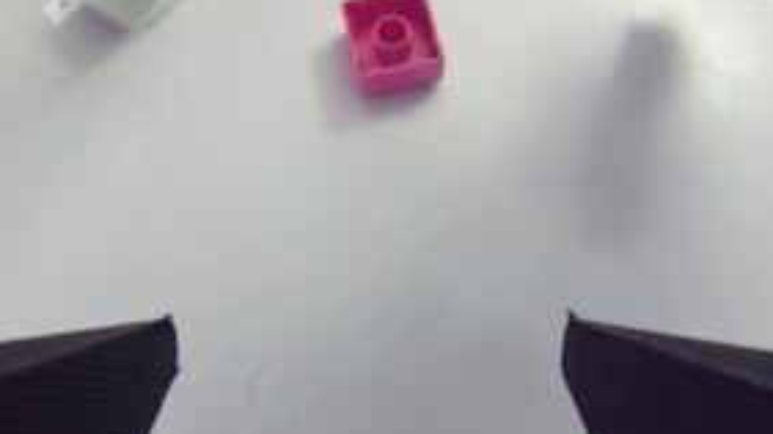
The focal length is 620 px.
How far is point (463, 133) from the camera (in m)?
0.230
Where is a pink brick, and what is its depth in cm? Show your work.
Position in the image: (389, 28)
Endpoints: (351, 50), (435, 33)
Size in the image = √((435 − 351)² + (50 − 33)²) = 86 px
Actual size ≈ 3.2 cm
Depth = focal length × actual size ÷ size in the image = 620 × 3.2 ÷ 86 = 23.1 cm
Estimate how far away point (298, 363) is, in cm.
21.6
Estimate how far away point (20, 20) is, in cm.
25.9
